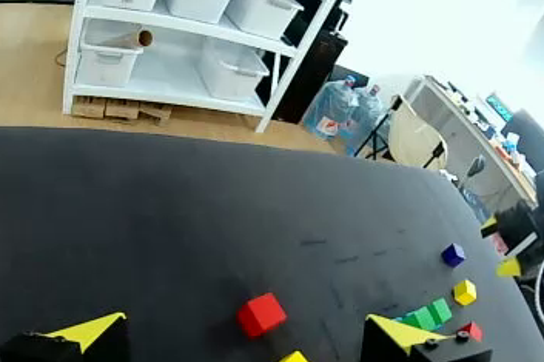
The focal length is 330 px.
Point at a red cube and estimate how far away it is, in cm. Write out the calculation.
Position in the image: (262, 313)
Endpoints: (240, 326), (278, 304)
Apparent size = √((278 − 240)² + (326 − 304)²) = 44 px
True size ≈ 4.0 cm
Depth = focal length × true size / apparent size = 330 × 4.0 / 44 = 30.0 cm
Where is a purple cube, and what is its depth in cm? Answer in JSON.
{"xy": [453, 256], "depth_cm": 50.4}
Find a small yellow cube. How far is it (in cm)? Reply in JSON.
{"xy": [464, 293], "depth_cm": 44.1}
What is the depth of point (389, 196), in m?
0.583
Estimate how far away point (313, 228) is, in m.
0.430
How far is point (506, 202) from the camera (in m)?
2.268
